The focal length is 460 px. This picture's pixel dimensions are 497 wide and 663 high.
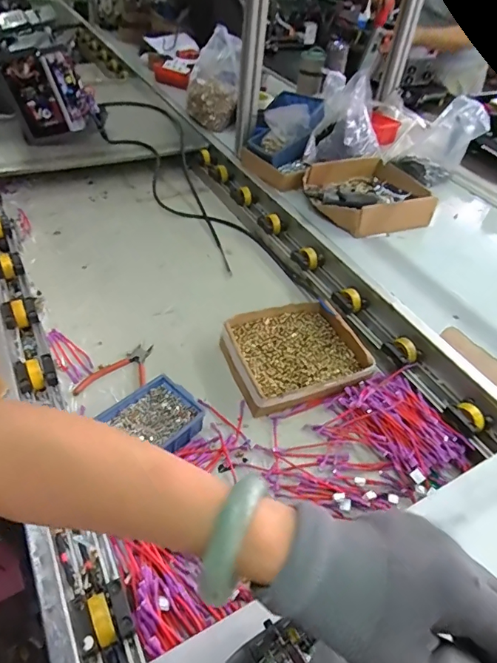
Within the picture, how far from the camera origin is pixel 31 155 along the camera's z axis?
1139mm

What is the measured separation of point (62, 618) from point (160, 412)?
11.16 inches

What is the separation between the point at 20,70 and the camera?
1.065m

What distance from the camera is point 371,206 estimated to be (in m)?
0.936

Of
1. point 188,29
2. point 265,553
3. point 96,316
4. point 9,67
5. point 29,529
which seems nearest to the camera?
point 265,553

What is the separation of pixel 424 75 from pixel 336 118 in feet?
3.227

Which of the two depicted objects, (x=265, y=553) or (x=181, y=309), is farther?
(x=181, y=309)

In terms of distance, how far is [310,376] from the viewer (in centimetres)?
73.3

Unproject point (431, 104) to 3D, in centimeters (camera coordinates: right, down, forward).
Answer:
(69.8, -86.4, 173.7)

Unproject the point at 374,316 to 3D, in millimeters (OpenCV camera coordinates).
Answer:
(236, -28, 853)

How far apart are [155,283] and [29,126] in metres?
0.581

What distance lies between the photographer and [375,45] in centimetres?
160.1

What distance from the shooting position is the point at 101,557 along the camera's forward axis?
513 mm

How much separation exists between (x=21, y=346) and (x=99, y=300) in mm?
178

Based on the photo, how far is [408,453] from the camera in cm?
65.1

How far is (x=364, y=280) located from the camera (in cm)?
87.6

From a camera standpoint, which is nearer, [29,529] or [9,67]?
[29,529]

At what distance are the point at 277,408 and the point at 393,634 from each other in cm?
50.5

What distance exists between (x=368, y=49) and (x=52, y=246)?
4.348 ft

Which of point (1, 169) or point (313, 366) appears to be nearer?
point (313, 366)

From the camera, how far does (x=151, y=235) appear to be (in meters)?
1.026

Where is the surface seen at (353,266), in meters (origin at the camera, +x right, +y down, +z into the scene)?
(0.207, -0.129, 0.897)

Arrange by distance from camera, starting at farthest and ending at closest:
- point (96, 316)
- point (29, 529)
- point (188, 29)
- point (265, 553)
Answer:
1. point (188, 29)
2. point (96, 316)
3. point (29, 529)
4. point (265, 553)
